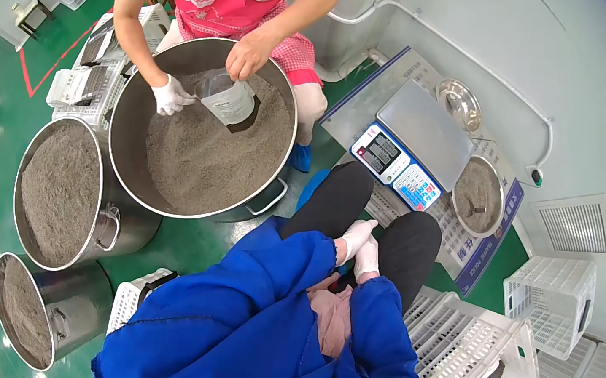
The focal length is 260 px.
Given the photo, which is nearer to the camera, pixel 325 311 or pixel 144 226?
pixel 325 311

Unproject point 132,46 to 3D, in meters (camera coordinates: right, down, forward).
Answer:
(-0.415, -0.381, 0.479)

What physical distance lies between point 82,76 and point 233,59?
0.710m

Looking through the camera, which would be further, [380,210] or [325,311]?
[380,210]

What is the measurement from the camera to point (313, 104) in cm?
65.5

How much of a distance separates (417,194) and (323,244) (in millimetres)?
379

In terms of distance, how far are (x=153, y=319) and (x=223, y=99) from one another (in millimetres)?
447

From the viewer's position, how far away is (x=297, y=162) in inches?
42.00

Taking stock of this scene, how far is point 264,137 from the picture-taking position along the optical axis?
30.07 inches

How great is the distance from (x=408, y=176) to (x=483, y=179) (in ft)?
1.067

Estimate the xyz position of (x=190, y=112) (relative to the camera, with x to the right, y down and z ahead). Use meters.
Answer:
(-0.368, -0.262, 0.781)

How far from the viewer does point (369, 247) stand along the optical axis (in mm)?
551

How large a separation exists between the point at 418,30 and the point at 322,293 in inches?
43.35

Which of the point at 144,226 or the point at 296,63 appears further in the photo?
the point at 144,226

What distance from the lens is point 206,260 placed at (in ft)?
3.390

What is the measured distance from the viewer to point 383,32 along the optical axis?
1.036 metres

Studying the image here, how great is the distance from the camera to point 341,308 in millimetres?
469

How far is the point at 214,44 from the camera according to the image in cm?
59.7

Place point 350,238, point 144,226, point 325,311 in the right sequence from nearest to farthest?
1. point 325,311
2. point 350,238
3. point 144,226

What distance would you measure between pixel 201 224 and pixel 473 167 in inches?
43.10

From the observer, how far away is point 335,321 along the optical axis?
431 millimetres

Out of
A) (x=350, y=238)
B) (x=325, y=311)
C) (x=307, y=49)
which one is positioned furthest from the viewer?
(x=307, y=49)

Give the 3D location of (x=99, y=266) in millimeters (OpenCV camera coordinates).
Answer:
(-970, 366, 917)
